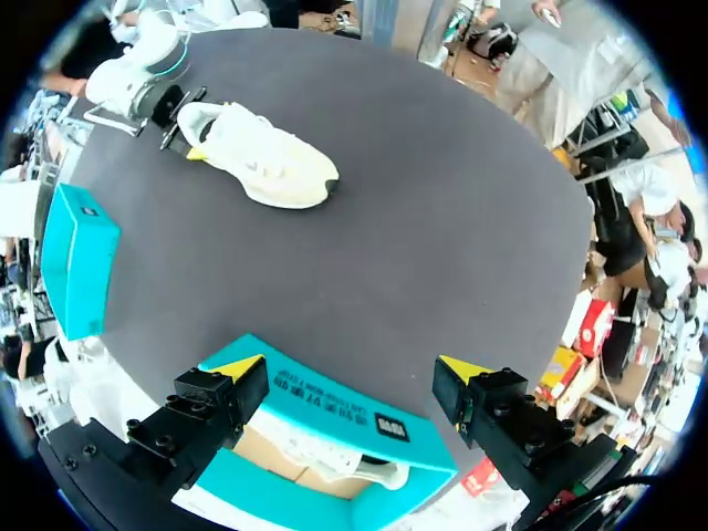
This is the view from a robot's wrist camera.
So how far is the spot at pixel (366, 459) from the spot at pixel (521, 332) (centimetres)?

About 36.4cm.

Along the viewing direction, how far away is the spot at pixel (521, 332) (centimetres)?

About 35.5cm.

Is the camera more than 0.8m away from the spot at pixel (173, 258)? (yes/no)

No.

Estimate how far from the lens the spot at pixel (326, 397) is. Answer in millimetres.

About 289mm.

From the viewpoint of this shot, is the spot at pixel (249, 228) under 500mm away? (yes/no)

Yes.

